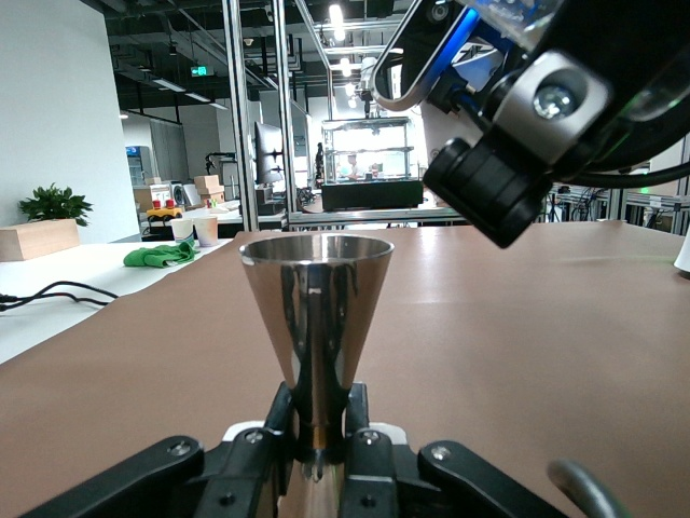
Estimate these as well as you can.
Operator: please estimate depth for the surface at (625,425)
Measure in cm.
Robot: I'd say 31.5 centimetres.
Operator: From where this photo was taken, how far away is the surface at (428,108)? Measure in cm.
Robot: The surface at (428,108) sits about 22.9 centimetres away.
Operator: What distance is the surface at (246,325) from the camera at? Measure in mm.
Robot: The camera is 563 millimetres from the surface at (246,325).
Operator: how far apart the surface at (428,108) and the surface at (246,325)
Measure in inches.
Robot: Just about 16.4 inches.
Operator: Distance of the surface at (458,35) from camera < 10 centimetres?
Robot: no
